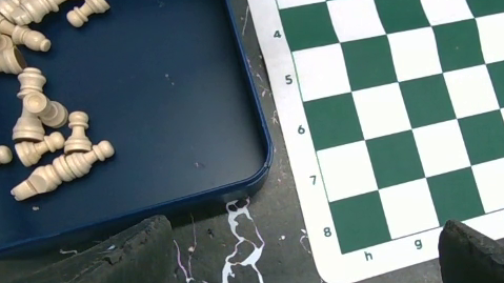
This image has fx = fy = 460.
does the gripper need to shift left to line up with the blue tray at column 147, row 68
Yes.
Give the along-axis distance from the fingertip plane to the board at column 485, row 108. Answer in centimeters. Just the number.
17.7
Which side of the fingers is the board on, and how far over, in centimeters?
13.4 to the right
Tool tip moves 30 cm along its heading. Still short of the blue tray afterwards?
No.
